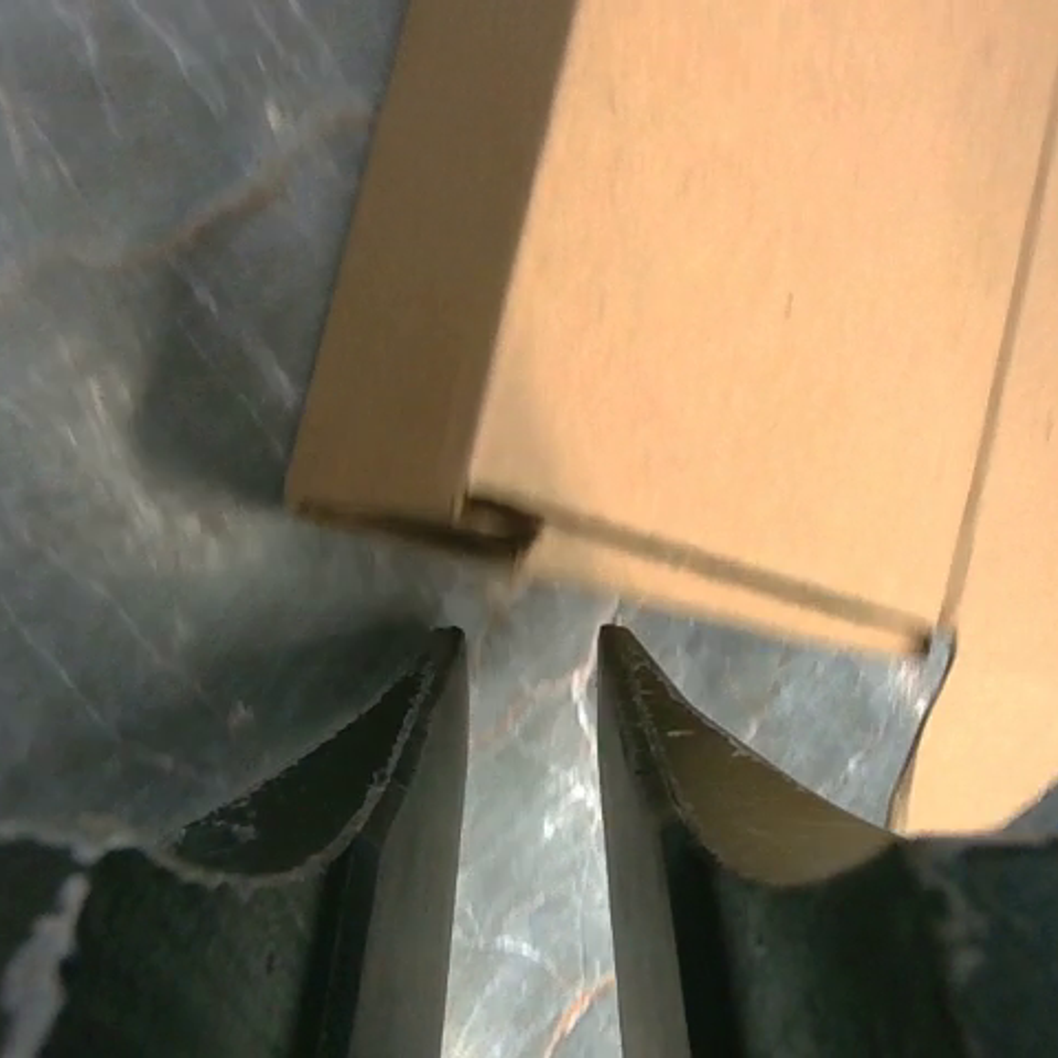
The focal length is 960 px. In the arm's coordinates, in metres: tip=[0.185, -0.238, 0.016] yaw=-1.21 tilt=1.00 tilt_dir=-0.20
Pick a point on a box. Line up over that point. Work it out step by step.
Box: at (763, 320)
Where the gripper would land: (484, 639)
Offset right in the picture ≈ 0.012 m
Offset up in the picture ≈ 0.048 m
Picture right, in the arm's axes = (cos(yaw), sin(yaw)) = (cos(-1.21), sin(-1.21)) = (0.353, -0.936)
Picture up, in the arm's axes = (-sin(yaw), cos(yaw)) = (0.936, 0.353)
Move = offset right * picture right + offset up * picture up = 0.012 * (0.353, -0.936) + 0.048 * (0.936, 0.353) = (0.049, 0.006) m
Goal = tip + move = (0.185, -0.238) + (0.049, 0.006) = (0.234, -0.232) m
Distance to move = sqrt(0.049^2 + 0.006^2) = 0.049 m
Lined up to begin with (within 0.02 m)? 0.049 >= 0.02, so no
